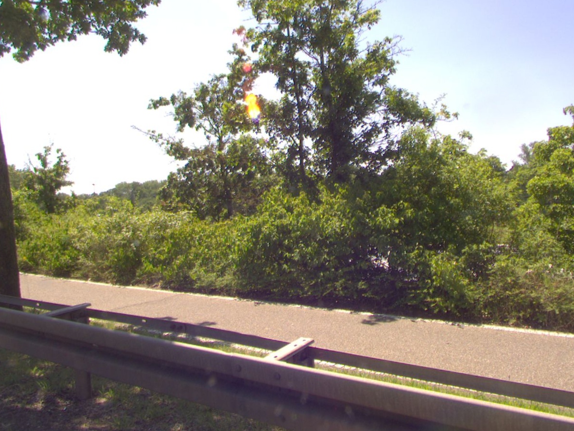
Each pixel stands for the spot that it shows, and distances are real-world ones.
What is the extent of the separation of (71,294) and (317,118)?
6247mm

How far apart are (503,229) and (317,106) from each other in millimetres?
4319

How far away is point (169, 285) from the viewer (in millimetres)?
8190

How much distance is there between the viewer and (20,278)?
547 cm

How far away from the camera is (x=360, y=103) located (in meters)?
8.55

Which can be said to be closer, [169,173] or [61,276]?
[61,276]

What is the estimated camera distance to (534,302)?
519 cm

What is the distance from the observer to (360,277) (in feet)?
21.2

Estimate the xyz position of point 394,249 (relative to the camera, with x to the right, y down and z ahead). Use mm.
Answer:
(1452, 443, 6415)

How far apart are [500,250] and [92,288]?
6.86 meters

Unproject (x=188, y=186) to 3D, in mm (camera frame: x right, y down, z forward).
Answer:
(-3440, -962, 16389)

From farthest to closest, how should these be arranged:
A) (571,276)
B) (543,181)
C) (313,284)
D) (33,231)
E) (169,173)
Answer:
(169,173) → (33,231) → (543,181) → (313,284) → (571,276)

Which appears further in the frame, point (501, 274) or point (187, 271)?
point (187, 271)

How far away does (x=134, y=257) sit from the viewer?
353 inches

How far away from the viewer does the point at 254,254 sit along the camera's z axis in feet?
24.1

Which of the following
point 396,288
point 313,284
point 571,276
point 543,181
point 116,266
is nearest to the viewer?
point 571,276

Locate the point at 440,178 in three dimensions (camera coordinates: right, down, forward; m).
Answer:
(2.20, -0.51, 6.78)

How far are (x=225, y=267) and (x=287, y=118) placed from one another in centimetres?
315

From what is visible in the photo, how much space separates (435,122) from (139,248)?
606cm

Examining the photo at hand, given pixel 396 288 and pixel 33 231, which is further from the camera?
pixel 33 231

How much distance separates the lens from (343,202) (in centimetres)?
685

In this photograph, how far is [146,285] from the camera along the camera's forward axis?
8477 millimetres

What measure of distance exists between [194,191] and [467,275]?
1276cm
